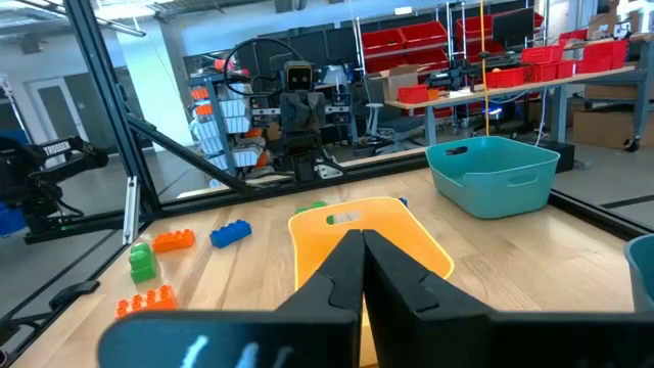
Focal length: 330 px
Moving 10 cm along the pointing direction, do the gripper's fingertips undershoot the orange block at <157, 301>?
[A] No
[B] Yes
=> [B] Yes
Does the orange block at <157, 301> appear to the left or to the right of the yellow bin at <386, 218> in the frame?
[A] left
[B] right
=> [A] left
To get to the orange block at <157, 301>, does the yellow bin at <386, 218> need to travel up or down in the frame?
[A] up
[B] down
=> [B] down
